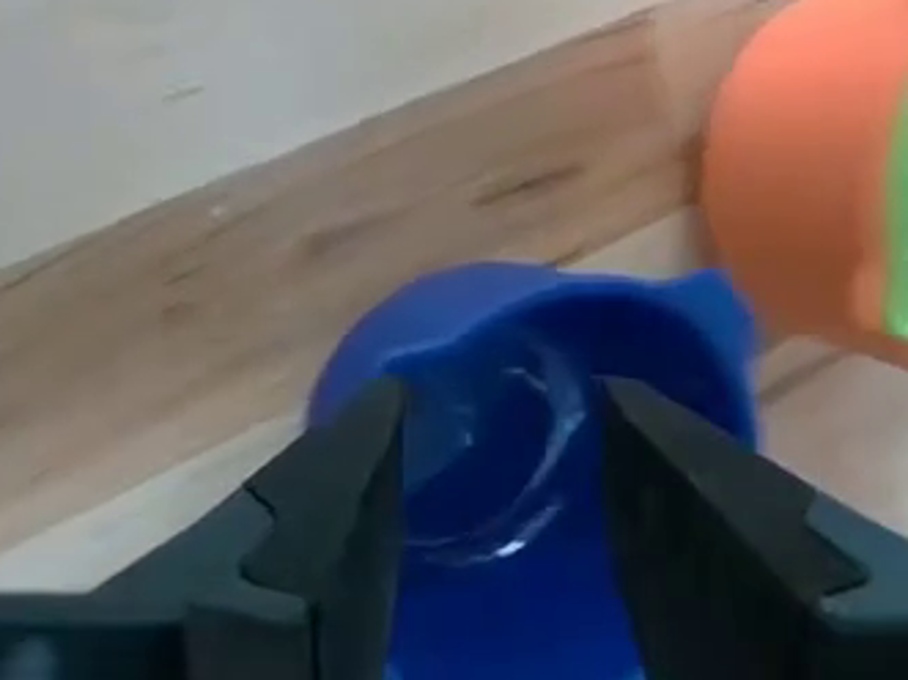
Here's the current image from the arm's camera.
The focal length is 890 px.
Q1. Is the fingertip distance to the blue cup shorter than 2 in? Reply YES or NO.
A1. NO.

